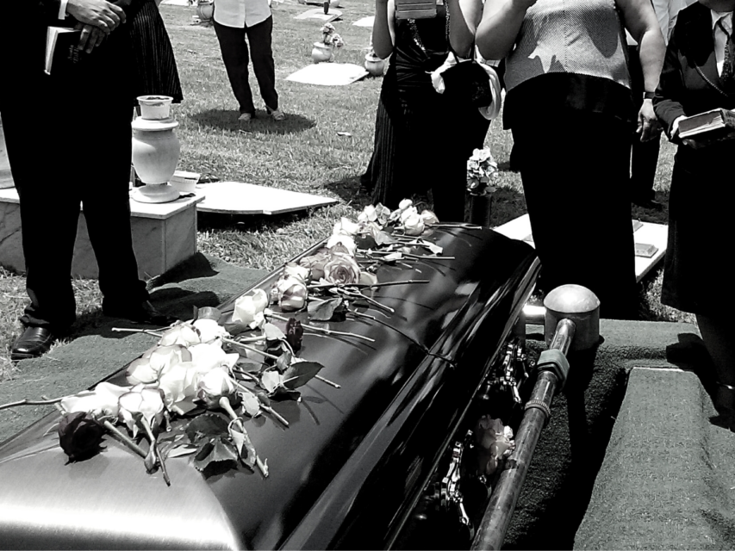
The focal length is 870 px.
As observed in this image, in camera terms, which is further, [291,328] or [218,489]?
[291,328]

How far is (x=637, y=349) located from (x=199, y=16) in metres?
15.1

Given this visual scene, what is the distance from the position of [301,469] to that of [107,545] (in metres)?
0.27

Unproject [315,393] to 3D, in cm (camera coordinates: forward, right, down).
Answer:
(138, -8, 19)

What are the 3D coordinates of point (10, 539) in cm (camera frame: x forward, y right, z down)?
(108, -44, 33)

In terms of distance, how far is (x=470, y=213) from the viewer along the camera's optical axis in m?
3.86

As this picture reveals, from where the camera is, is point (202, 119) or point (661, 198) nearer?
point (661, 198)

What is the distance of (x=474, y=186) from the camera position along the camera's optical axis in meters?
3.97

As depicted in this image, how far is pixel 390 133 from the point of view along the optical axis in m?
4.03

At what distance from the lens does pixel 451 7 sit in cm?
355

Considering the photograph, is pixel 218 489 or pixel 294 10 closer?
pixel 218 489

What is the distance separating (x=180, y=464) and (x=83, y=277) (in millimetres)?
3314

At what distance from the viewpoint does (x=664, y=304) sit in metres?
2.78

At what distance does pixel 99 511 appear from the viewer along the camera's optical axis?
108cm

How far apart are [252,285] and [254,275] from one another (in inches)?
99.7

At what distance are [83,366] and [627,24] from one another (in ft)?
7.74

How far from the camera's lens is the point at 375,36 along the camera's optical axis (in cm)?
399

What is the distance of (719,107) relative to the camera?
97.4 inches

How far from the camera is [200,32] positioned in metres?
15.5

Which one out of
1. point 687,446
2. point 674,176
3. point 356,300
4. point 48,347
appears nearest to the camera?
point 356,300

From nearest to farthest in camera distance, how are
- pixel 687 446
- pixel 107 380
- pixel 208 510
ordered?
pixel 208 510
pixel 107 380
pixel 687 446

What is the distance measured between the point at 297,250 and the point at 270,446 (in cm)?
368

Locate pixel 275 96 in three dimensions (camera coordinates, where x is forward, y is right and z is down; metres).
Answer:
(8.50, -0.90, -1.75)
